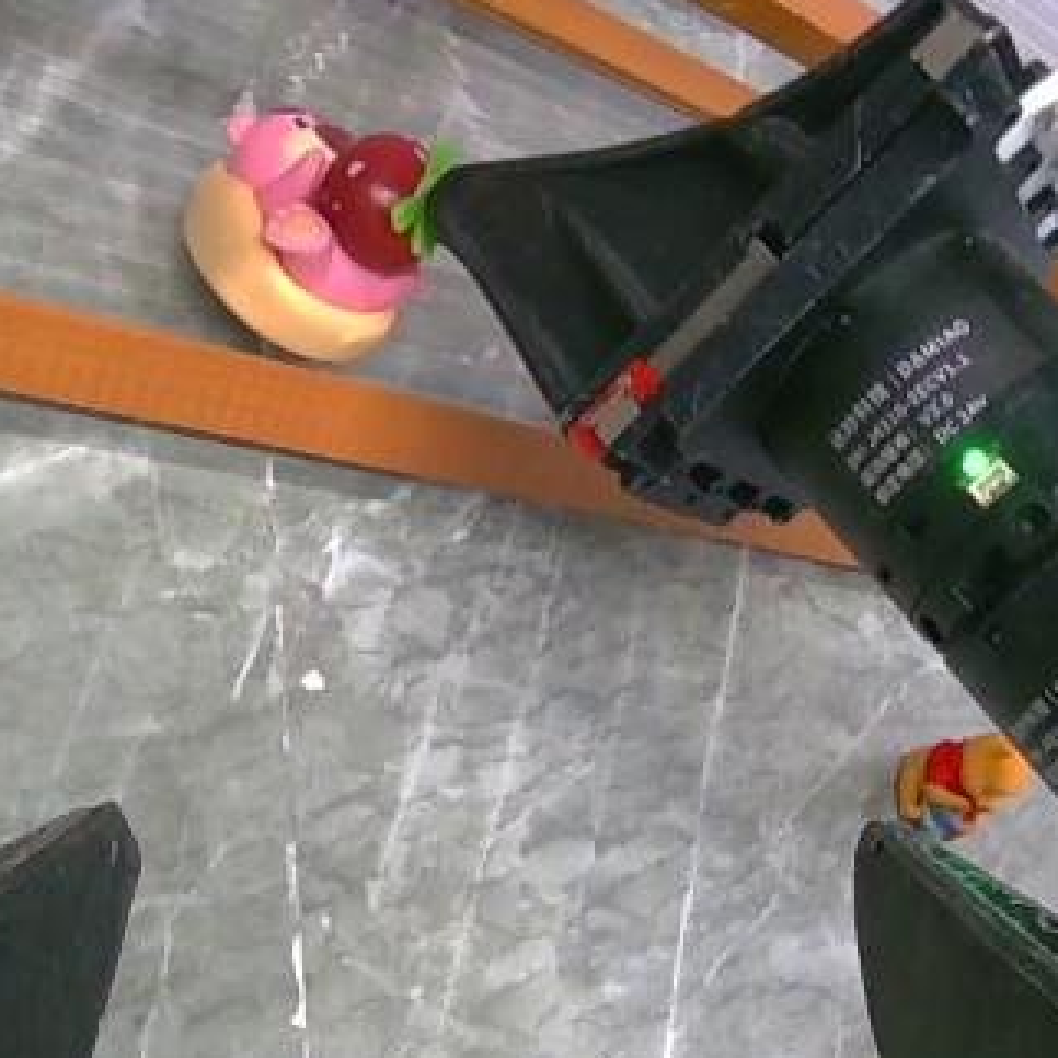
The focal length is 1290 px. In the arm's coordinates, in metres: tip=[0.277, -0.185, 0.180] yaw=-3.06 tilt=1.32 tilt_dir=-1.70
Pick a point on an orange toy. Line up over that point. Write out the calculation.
Orange toy: pixel (954, 783)
Where the gripper would land: (7, 988)
Offset right in the image ≈ 0.305 m
Offset up in the image ≈ 0.098 m
Image right, in the arm's axes = (cos(yaw), sin(yaw)) = (cos(-3.06), sin(-3.06)) = (-0.997, -0.082)
Image up, in the arm's axes = (-sin(yaw), cos(yaw)) = (0.082, -0.997)
Move = offset right * image right + offset up * image up = 0.305 * (-0.997, -0.082) + 0.098 * (0.082, -0.997) = (-0.296, -0.123) m
Goal = tip + move = (0.277, -0.185) + (-0.296, -0.123) = (-0.019, -0.308) m
Length of the move = sqrt((-0.296)^2 + (-0.123)^2) = 0.321 m
Lined up already (within 0.02 m)? 0.321 >= 0.02, so no
